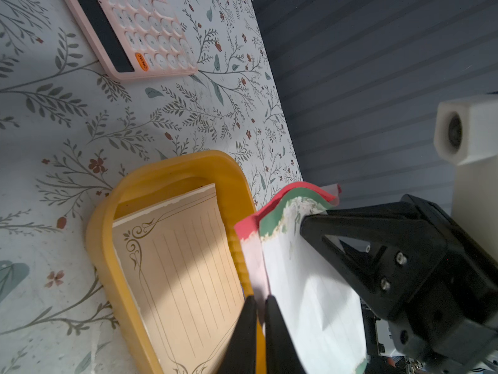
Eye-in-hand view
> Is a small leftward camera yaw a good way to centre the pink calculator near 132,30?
Yes.
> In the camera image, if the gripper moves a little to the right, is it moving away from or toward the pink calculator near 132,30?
Away from.
